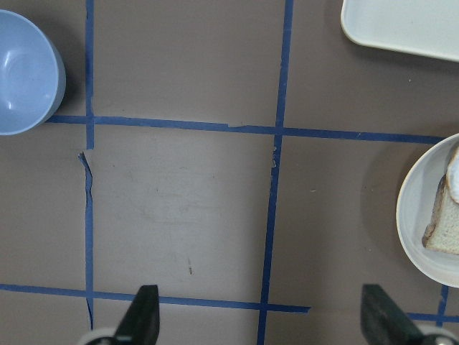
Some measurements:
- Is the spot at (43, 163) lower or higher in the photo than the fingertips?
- The spot at (43, 163) is higher in the photo.
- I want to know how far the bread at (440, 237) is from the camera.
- 415 mm or so.
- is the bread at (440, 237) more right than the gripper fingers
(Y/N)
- Y
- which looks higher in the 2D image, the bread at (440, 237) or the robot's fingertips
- In the 2D image, the bread at (440, 237) appears higher than the robot's fingertips.
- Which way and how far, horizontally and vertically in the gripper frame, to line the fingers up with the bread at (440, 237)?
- It's 247 mm right and 51 mm down in the gripper's frame.
